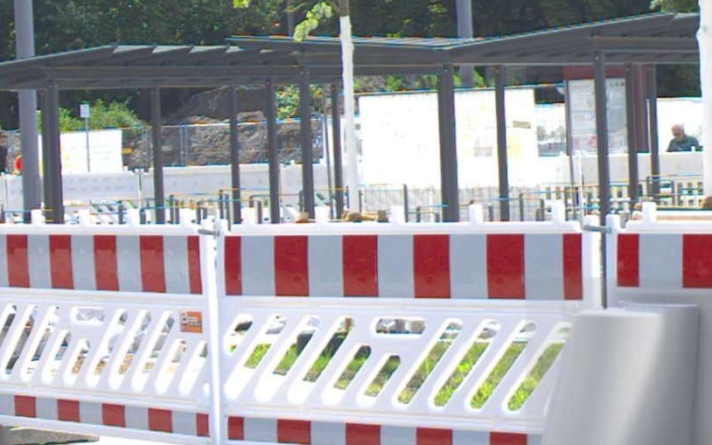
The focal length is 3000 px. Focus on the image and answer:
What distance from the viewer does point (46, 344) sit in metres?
21.0

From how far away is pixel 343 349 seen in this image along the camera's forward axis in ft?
71.3

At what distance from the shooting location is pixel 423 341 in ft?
74.8

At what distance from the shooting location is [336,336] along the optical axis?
22.8 m

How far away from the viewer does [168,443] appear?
1419cm

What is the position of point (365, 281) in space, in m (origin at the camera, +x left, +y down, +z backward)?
(-0.04, 0.24, -12.12)

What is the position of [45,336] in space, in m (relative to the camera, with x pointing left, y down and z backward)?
(2.17, 0.79, -20.99)

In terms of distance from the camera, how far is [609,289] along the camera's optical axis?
11101mm

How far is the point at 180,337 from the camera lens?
23.5 metres

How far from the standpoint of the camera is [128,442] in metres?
14.2

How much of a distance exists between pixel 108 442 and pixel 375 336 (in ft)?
28.6

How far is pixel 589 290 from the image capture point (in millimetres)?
11291

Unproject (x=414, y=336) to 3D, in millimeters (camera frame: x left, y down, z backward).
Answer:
(-441, 854, -22733)

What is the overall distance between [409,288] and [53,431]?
287cm
